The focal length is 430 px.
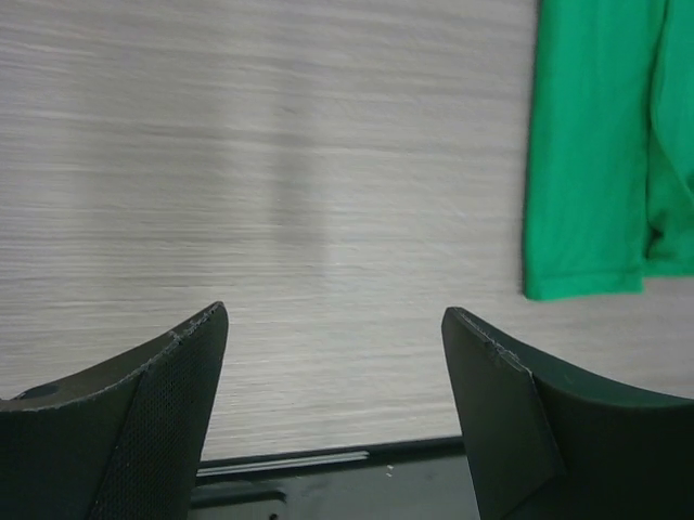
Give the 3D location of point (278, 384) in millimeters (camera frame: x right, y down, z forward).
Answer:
(-50, 88, 307)

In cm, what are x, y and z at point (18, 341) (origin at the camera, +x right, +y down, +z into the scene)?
(-20.3, 4.9, 25.9)

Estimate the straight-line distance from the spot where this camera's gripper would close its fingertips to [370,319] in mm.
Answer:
169

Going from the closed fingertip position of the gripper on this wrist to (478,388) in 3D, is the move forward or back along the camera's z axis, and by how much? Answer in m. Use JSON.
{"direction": "back", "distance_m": 0.038}

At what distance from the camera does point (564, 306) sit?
358mm

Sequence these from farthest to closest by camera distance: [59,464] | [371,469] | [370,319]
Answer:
[371,469] → [370,319] → [59,464]

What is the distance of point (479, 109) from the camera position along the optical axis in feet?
1.009

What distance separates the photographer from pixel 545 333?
358 millimetres

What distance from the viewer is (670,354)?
0.399m

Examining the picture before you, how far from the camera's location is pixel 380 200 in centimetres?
30.1

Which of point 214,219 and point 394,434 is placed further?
point 394,434

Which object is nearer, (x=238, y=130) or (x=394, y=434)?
(x=238, y=130)

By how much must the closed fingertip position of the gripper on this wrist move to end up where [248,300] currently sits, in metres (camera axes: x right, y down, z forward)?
(-0.064, 0.008, 0.141)

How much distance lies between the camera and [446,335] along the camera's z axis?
0.143m

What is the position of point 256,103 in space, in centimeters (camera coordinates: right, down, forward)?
(-5.8, -10.1, 26.9)

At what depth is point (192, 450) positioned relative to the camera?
11.2 centimetres

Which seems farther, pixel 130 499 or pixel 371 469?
pixel 371 469

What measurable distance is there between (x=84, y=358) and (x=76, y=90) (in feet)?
0.537

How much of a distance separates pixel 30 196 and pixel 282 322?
0.170m

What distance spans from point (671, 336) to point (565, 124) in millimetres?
234

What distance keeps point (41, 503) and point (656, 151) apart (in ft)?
1.409

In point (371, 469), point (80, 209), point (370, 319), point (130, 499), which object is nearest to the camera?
point (130, 499)

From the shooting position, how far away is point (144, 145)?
25.8 cm

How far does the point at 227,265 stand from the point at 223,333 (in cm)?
14.5

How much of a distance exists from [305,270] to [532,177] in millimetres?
187

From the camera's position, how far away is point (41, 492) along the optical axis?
0.192 feet

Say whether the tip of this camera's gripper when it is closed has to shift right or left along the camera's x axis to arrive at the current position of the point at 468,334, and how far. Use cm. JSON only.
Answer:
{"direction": "right", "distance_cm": 3.7}
